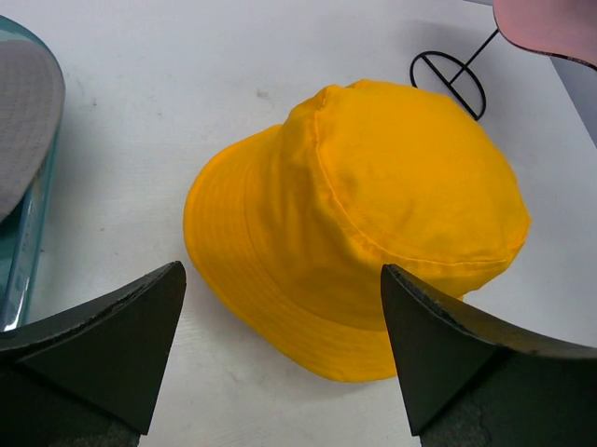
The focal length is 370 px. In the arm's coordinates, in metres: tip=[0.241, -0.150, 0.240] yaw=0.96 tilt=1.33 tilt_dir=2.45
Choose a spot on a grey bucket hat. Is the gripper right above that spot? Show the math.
Grey bucket hat: pixel (32, 81)
Going straight down, the gripper lands at: (217, 338)
Gap right in the picture: about -0.162 m
Gap up in the picture: about 0.155 m
Picture right, in the arm's axes = (cos(yaw), sin(yaw)) = (cos(0.96), sin(0.96)) = (0.574, 0.819)
Picture up, in the arm's axes = (-sin(yaw), cos(yaw)) = (-0.819, 0.574)
Move = gap right * picture right + gap up * picture up = -0.162 * (0.574, 0.819) + 0.155 * (-0.819, 0.574) = (-0.220, -0.044) m
Goal = tip + move = (0.241, -0.150) + (-0.220, -0.044) = (0.021, -0.194) m
Length of the move = sqrt((-0.220)^2 + (-0.044)^2) = 0.224 m
Lined up (within 0.02 m)? 0.224 >= 0.02, so no
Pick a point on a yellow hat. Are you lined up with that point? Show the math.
Yellow hat: pixel (378, 174)
Going straight down, the gripper lands at: (217, 338)
Gap right in the picture: about 0.047 m
Gap up in the picture: about 0.053 m
Picture right, in the arm's axes = (cos(yaw), sin(yaw)) = (cos(0.96), sin(0.96)) = (0.574, 0.819)
Picture up, in the arm's axes = (-sin(yaw), cos(yaw)) = (-0.819, 0.574)
Move = gap right * picture right + gap up * picture up = 0.047 * (0.574, 0.819) + 0.053 * (-0.819, 0.574) = (-0.016, 0.069) m
Goal = tip + move = (0.241, -0.150) + (-0.016, 0.069) = (0.225, -0.081) m
Length of the move = sqrt((-0.016)^2 + 0.069^2) = 0.071 m
Lined up (within 0.02 m)? 0.071 >= 0.02, so no
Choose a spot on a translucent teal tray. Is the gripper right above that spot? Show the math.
Translucent teal tray: pixel (21, 228)
Going straight down, the gripper lands at: (217, 338)
Gap right in the picture: about -0.153 m
Gap up in the picture: about 0.056 m
Picture right, in the arm's axes = (cos(yaw), sin(yaw)) = (cos(0.96), sin(0.96)) = (0.574, 0.819)
Picture up, in the arm's axes = (-sin(yaw), cos(yaw)) = (-0.819, 0.574)
Move = gap right * picture right + gap up * picture up = -0.153 * (0.574, 0.819) + 0.056 * (-0.819, 0.574) = (-0.134, -0.093) m
Goal = tip + move = (0.241, -0.150) + (-0.134, -0.093) = (0.107, -0.243) m
Length of the move = sqrt((-0.134)^2 + (-0.093)^2) = 0.163 m
Lined up (within 0.02 m)? 0.163 >= 0.02, so no
